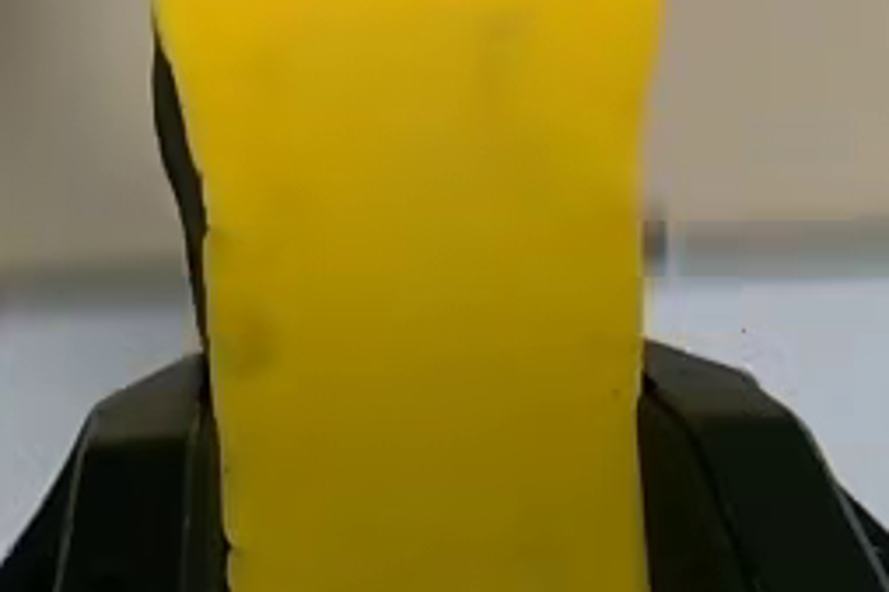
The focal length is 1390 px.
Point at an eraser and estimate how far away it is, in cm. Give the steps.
Pixel: (418, 401)
Edges: (213, 416), (637, 410)
Span in pixels = sqrt((637 - 213)^2 + (416 - 410)^2) = 424 px
Real span: about 2.5 cm
Distance from the camera = focal length * real span / span in pixels = 1390 * 2.5 / 424 = 8.2 cm
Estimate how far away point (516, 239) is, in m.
0.083
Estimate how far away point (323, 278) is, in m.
0.082
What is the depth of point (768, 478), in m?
0.073
